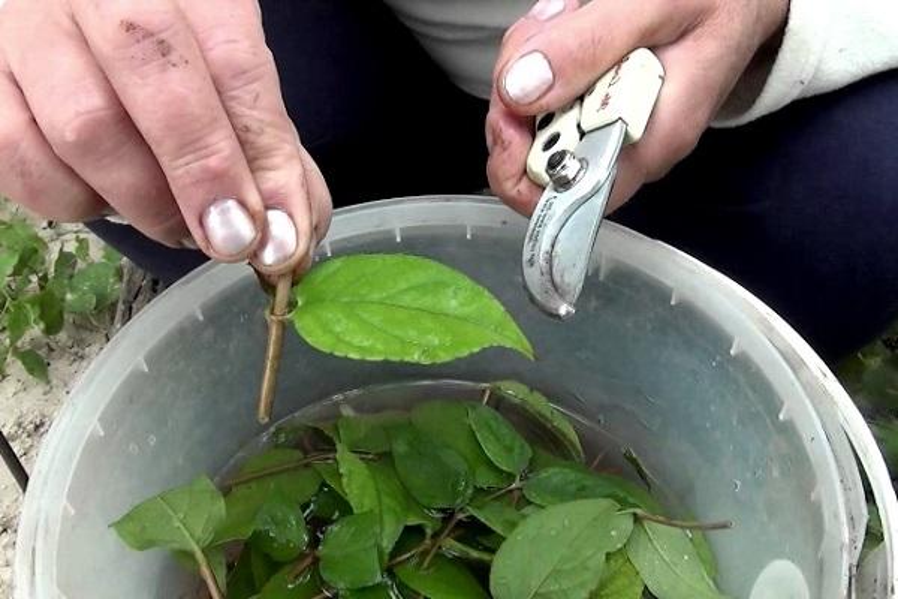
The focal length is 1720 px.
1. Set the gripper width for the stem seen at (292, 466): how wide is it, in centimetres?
0.3 centimetres
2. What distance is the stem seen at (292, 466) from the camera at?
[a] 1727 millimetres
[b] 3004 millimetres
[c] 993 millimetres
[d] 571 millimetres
d
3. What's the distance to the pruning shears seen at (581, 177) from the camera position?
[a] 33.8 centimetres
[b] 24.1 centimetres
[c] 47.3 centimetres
c
